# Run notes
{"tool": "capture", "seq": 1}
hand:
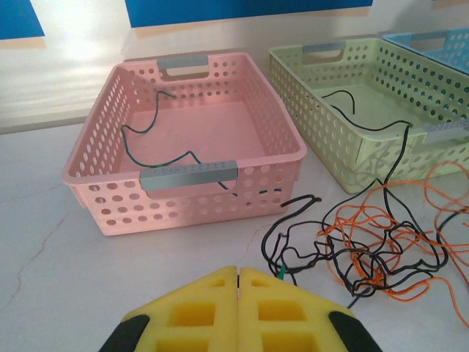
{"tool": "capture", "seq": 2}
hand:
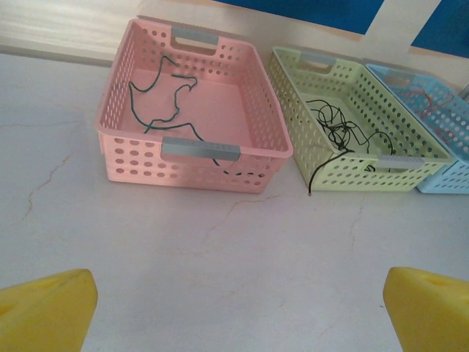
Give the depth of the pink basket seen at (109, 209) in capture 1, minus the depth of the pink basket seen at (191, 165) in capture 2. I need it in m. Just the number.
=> -0.06
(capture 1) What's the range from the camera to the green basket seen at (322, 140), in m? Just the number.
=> 0.35
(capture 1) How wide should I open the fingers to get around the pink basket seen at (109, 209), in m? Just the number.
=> 0.21
